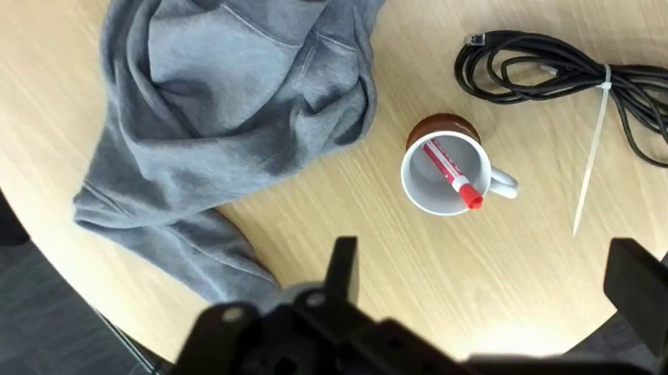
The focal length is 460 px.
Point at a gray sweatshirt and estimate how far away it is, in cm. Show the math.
Location: (214, 106)
Opposite edges: (106, 105), (348, 145)
Size in the image = √((348 - 106)² + (145 - 105)²) = 245 px
True size ≈ 27.7 cm
Depth = focal length × true size / size in the image = 460 × 27.7 / 245 = 52.0 cm
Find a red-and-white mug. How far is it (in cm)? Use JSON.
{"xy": [422, 178], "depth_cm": 55.4}
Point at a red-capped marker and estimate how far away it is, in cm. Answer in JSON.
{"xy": [449, 170], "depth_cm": 49.5}
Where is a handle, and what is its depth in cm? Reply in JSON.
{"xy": [504, 184], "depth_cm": 48.5}
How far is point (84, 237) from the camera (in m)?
0.653
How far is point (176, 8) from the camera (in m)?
0.423
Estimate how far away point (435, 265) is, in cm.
62.9
